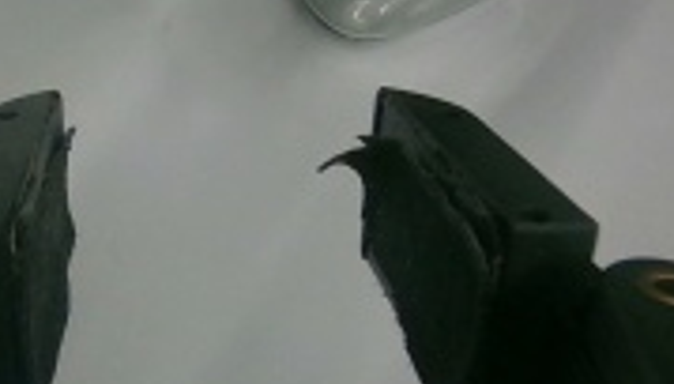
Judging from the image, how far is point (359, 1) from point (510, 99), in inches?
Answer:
2.0 in.
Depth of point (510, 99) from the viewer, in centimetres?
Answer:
24.6 cm.
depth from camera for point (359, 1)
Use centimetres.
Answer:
23.1 cm.
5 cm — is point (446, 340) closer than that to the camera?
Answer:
No.
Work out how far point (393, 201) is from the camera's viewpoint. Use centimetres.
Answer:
10.6 cm.
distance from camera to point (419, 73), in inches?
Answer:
9.4 in.
